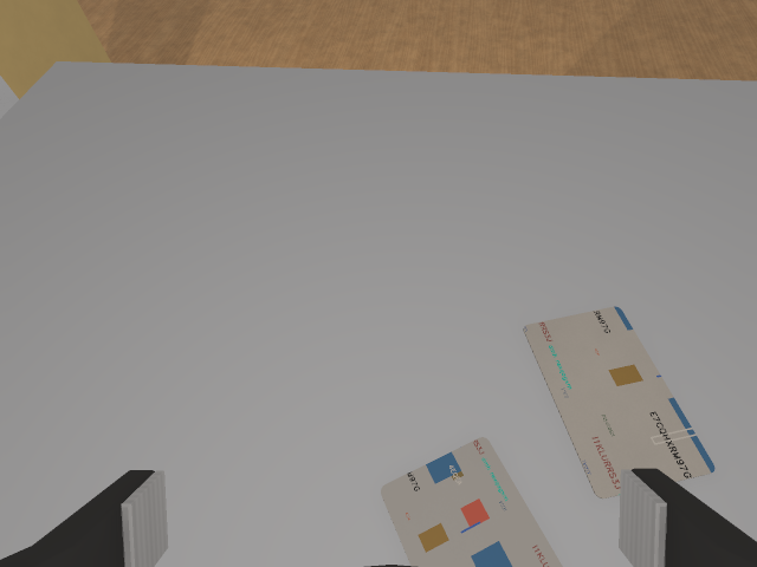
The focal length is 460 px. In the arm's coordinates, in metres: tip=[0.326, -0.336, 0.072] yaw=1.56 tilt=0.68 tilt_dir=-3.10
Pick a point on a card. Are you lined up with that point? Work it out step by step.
Card: pixel (465, 514)
Going straight down, the gripper lands at: (399, 548)
Offset right in the picture ≈ 0.028 m
Offset up in the picture ≈ 0.012 m
Picture right, in the arm's axes = (cos(yaw), sin(yaw)) = (cos(1.56), sin(1.56)) = (0.011, 1.000)
Picture up, in the arm's axes = (-sin(yaw), cos(yaw)) = (-1.000, 0.011)
Move = offset right × picture right + offset up × picture up = 0.028 × (0.011, 1.000) + 0.012 × (-1.000, 0.011) = (-0.012, 0.028) m
Target = tip + move = (0.326, -0.336) + (-0.012, 0.028) = (0.314, -0.308) m
Length of the move = √((-0.012)² + 0.028²) = 0.030 m
Lined up (within 0.02 m)? 0.030 ≥ 0.02, so no
